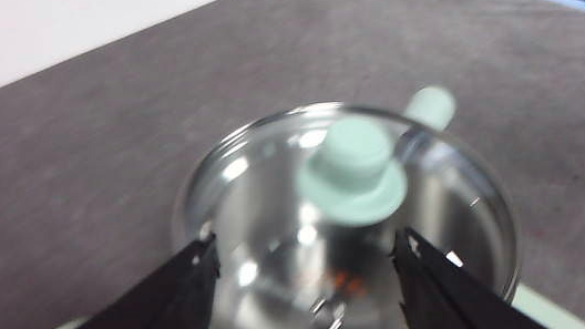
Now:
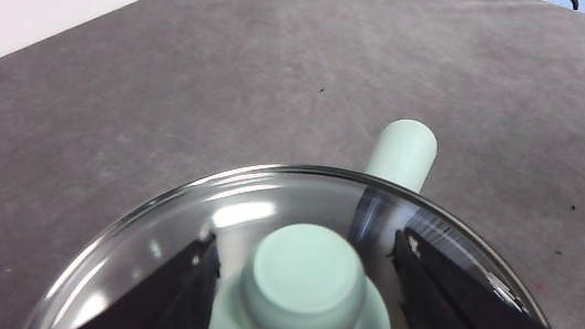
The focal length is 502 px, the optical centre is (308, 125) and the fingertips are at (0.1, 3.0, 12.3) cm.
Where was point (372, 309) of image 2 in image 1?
[396, 174]
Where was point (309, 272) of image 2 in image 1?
[358, 141]
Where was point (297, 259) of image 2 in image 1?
[352, 135]
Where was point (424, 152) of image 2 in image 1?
[445, 110]
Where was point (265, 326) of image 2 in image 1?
[332, 165]
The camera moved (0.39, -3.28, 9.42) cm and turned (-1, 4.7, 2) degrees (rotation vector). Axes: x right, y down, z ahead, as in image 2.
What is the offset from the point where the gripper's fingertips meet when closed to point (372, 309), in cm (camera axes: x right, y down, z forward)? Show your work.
Match in image 1: (396, 174)
Lens distortion: small
Without the rotation = (396, 174) rotated by (1, -4.7, -2) degrees = (355, 162)
Disparity in y = 162 - 309 = -147 px
Pixels from centre = 162 - 125 = 37 px
Depth = (focal length × move down - pixels from centre × move ahead) / disparity = (502 × (-3.28) - 37 × 9.42) / (-147) = (-1646.56 - 348.54) / (-147) = -1995.1 / (-147) = 13.6 cm
Right of the camera = (x - centre x) × depth / focal length = (372 - 308) × 13.6 / 502 = 1.7 cm
Down from the camera = (y - centre y) × depth / focal length = (309 - 125) × 13.6 / 502 = 5.0 cm
Offset = (right, down, depth) - fingertips = (1.7, 5.0, 13.6) - (0.1, 3.0, 12.3) = (1.6, 2.0, 1.3) cm
Is that point where the fingertips would close? no
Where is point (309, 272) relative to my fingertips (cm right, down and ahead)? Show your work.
Match in image 1: (358, 141)
Lens distortion: small
Without the rotation = (358, 141) rotated by (1, -4.7, -2) degrees = (317, 131)
Disparity in y = 131 - 272 = -141 px
Pixels from centre = 131 - 125 = 6 px
Depth = (focal length × move down - pixels from centre × move ahead) / disparity = (502 × (-3.28) - 6 × 9.42) / (-141) = (-1646.56 - 56.52) / (-141) = -1703.08 / (-141) = 12.1 cm
Right of the camera = (x - centre x) × depth / focal length = (309 - 308) × 12.1 / 502 = 0.0 cm
Down from the camera = (y - centre y) × depth / focal length = (272 - 125) × 12.1 / 502 = 3.5 cm
Offset = (right, down, depth) - fingertips = (0.0, 3.5, 12.1) - (0.1, 3.0, 12.3) = (-0.1, 0.5, -0.2) cm
Is that point where the fingertips would close? yes
